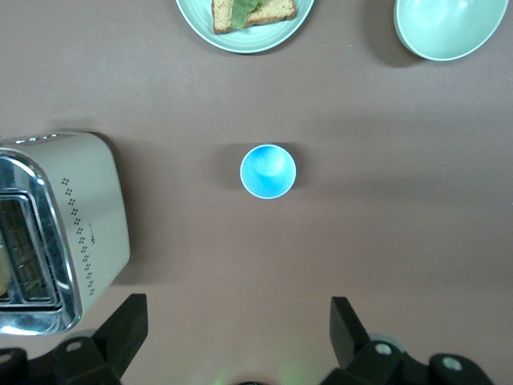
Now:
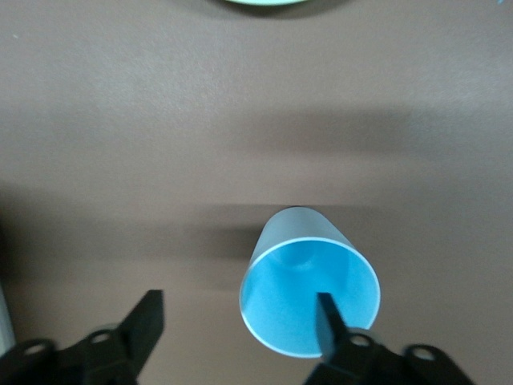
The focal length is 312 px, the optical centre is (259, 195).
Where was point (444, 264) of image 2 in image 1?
[342, 171]
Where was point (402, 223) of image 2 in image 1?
[319, 150]
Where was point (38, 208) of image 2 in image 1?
[139, 149]
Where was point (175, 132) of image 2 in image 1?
[207, 109]
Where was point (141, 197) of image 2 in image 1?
[191, 142]
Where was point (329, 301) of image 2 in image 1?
on the gripper
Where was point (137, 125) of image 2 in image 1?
[189, 106]
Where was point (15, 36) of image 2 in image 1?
[134, 67]
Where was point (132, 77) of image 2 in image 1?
[187, 84]
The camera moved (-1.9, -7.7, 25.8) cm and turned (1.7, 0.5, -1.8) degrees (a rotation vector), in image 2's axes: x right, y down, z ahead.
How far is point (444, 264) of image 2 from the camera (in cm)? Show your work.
Match in image 1: (342, 171)
Lens distortion: small
Corrected for the turn = (342, 171) rotated by (-1.7, -0.5, 1.8) degrees = (340, 183)
Shift in x = 340 − 444 = -104 px
Pixels from centre = 340 − 259 = 81 px
Depth = (focal length × move right − pixels from centre × move ahead) / shift = (312 × (-1.9) − 81 × 25.8) / (-104) = (-592.8 − 2089.8) / (-104) = -2682.6 / (-104) = 25.8 cm
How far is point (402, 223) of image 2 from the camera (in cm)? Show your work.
Match in image 1: (319, 150)
Lens distortion: small
Corrected for the turn = (319, 150) rotated by (-1.7, -0.5, 1.8) degrees = (317, 161)
Shift in x = 317 − 402 = -85 px
Pixels from centre = 317 − 259 = 58 px
Depth = (focal length × move right − pixels from centre × move ahead) / shift = (312 × (-1.9) − 58 × 25.8) / (-85) = (-592.8 − 1496.4) / (-85) = -2089.2 / (-85) = 24.6 cm
